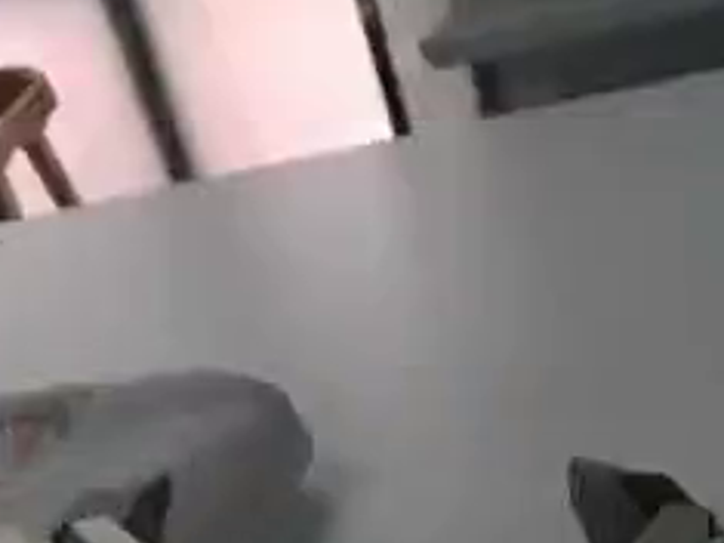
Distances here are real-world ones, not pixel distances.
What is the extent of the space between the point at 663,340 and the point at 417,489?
0.328 feet

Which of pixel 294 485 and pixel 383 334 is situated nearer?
pixel 294 485

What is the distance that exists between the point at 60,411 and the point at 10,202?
4.129ft

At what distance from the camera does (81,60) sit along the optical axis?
1988 millimetres

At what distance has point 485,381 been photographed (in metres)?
0.356

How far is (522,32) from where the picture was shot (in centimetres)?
110.0

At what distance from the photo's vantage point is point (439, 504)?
0.302 metres

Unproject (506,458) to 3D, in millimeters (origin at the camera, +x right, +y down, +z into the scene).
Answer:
(44, 57, 313)

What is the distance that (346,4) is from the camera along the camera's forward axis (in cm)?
175.1

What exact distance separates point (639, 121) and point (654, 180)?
82mm

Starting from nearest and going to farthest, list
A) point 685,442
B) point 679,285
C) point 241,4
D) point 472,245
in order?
point 685,442
point 679,285
point 472,245
point 241,4

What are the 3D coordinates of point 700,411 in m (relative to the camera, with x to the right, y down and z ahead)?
(0.101, 0.042, 0.305)

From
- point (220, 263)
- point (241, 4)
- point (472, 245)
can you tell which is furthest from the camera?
point (241, 4)

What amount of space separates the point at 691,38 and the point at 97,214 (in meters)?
0.975

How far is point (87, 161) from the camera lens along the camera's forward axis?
209.4 centimetres

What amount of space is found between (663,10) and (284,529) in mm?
885

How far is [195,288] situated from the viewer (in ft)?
1.709

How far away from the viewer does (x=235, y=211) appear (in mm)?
612

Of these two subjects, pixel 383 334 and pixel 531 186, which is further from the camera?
pixel 531 186

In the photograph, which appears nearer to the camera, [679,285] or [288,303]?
[679,285]

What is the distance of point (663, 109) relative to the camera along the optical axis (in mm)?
547

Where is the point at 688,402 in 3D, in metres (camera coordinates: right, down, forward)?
(0.099, 0.040, 0.310)

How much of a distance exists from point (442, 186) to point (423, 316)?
0.143 m
